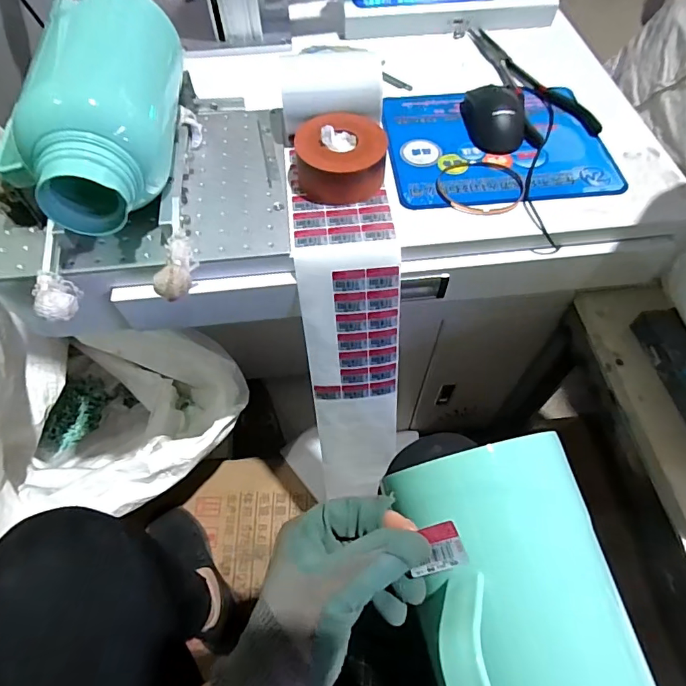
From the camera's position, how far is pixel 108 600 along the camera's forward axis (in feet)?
1.41

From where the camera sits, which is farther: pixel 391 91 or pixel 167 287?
pixel 391 91

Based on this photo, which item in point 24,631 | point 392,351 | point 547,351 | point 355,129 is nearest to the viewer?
point 24,631

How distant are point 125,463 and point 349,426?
0.37m

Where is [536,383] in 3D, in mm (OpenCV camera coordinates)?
(313, 65, 743)

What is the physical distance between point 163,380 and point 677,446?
82.5 cm

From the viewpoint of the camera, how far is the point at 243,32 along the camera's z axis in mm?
655

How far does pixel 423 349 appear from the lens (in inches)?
26.89

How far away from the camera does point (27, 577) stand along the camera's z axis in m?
0.39

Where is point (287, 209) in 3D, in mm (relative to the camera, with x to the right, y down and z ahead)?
(-60, -144, 495)

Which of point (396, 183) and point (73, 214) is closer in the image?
point (73, 214)

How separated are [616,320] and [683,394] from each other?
10.9 centimetres

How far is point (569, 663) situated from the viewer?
0.916 ft

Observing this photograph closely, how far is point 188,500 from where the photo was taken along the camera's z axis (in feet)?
2.83

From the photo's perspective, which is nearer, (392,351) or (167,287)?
(167,287)

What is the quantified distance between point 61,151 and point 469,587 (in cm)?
44.2

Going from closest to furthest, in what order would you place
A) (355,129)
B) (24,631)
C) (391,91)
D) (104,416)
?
(24,631) < (355,129) < (391,91) < (104,416)

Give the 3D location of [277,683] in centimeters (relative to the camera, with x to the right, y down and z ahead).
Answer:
(-3.4, 17.8, 24.0)

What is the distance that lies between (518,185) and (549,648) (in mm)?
433

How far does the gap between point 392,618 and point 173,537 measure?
0.63 metres

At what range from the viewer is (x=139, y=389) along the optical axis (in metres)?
0.95

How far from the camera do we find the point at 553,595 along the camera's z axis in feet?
0.96

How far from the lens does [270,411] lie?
110.1 cm
